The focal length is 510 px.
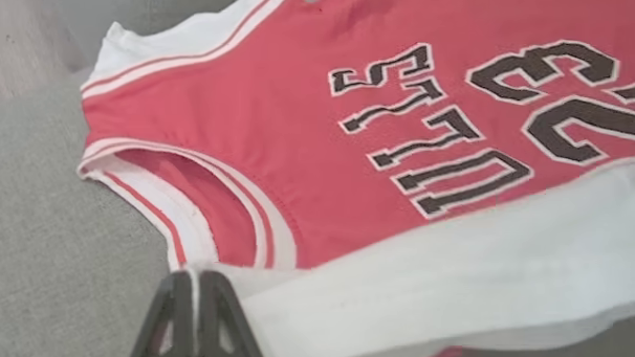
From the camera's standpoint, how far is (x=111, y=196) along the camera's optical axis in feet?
0.842

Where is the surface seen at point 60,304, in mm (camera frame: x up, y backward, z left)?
(-56, -210, 115)

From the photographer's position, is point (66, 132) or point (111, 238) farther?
point (66, 132)

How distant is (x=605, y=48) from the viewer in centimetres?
33.8

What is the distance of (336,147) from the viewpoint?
0.277 meters

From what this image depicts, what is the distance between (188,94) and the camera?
307mm

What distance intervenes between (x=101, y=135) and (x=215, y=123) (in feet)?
0.219

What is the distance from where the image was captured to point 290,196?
25.4 centimetres

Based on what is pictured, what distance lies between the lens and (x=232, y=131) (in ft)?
0.943

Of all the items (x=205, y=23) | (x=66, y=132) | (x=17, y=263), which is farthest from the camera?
(x=205, y=23)

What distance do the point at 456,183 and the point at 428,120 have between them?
0.045 metres

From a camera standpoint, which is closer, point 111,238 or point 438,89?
point 111,238

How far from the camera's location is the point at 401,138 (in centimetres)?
28.2

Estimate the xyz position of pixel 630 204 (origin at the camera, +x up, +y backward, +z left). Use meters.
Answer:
(-0.007, -0.139, -0.072)

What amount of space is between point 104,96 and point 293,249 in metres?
0.166

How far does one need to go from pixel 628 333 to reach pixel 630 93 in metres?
0.141

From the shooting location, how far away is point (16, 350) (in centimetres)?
19.4

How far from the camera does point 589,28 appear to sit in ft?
1.157

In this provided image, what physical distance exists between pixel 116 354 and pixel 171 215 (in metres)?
0.075

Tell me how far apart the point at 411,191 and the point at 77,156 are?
0.183 meters

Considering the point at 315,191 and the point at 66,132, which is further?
the point at 66,132

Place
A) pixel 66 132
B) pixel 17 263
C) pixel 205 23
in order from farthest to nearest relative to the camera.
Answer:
pixel 205 23, pixel 66 132, pixel 17 263

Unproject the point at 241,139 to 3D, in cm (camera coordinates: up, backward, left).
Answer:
(2.1, -28.3, 4.1)
